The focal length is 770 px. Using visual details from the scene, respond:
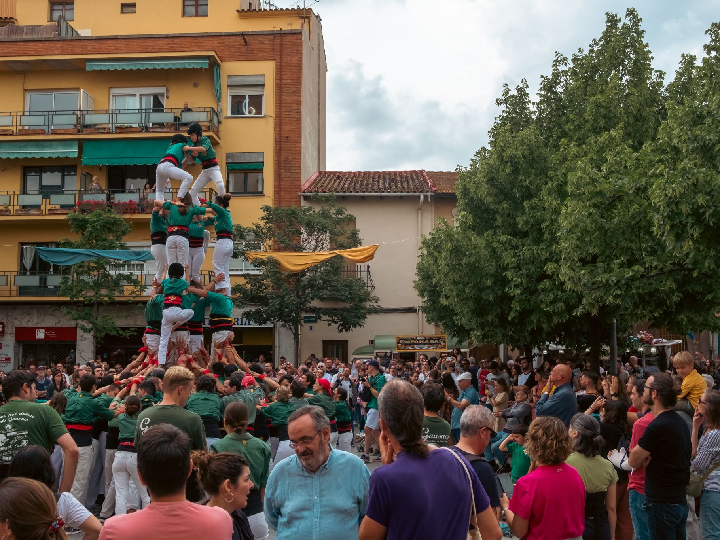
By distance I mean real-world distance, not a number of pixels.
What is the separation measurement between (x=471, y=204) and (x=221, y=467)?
1631cm

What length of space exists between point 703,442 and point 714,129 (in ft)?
17.6

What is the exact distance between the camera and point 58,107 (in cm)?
3144

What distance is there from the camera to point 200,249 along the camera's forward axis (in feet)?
49.0

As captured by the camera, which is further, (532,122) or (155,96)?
(155,96)

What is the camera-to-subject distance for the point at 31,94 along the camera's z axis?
3165 cm

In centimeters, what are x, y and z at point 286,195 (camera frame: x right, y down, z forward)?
(-297, -302, 3111)

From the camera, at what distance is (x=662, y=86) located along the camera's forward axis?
741 inches

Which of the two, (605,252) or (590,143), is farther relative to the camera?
(590,143)

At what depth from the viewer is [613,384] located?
8425mm

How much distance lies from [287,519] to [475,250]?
14.9 m

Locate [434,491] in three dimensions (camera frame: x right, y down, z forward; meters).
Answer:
(0.34, 1.02, 3.55)

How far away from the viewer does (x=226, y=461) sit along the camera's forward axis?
4.34 m

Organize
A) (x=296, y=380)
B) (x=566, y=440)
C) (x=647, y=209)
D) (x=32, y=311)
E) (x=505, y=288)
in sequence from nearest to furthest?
(x=566, y=440) → (x=296, y=380) → (x=647, y=209) → (x=505, y=288) → (x=32, y=311)

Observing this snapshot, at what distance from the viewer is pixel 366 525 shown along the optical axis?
3.56m

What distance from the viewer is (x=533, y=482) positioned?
16.0 ft

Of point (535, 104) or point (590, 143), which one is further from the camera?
point (535, 104)

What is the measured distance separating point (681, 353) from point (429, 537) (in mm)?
5991

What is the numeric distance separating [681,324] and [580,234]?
543 cm

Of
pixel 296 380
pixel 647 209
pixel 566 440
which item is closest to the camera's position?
pixel 566 440

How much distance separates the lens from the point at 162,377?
9392 millimetres

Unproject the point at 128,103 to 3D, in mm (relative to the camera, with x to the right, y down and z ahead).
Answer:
(-9507, -6835, 31445)

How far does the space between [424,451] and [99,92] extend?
31.1 m
